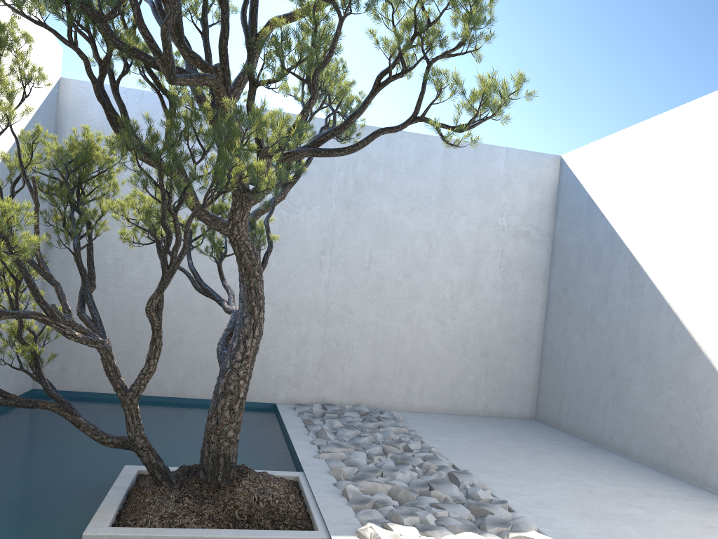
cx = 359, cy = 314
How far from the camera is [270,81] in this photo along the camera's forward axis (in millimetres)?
2419

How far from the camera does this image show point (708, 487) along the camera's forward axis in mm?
4137

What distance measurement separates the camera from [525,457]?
4584 mm

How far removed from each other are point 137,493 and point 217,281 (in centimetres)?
306

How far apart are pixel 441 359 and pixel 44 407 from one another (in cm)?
405

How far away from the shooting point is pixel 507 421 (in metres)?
6.17

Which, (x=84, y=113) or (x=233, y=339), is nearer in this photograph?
(x=233, y=339)

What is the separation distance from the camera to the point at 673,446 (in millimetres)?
4488

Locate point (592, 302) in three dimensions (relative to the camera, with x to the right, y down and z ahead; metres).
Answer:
(2.13, -0.11, 5.64)

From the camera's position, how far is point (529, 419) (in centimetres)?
643

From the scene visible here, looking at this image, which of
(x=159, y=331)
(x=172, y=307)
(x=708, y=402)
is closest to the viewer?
(x=159, y=331)

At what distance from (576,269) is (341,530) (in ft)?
13.5

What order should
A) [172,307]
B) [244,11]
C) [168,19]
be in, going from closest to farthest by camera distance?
[168,19]
[244,11]
[172,307]

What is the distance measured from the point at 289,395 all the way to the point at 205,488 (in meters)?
3.09

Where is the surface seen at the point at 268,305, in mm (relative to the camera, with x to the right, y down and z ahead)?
(-855, -84, 5883)

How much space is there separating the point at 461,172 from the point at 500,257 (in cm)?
95

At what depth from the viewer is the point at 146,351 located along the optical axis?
5.67 metres

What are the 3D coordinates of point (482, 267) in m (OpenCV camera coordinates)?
(1.25, -0.48, 6.30)

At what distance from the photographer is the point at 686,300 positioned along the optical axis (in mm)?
4494

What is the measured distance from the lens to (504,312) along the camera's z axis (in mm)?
6374

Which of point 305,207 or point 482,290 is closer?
point 305,207

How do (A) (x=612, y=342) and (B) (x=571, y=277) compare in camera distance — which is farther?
(B) (x=571, y=277)

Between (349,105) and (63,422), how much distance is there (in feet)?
9.97
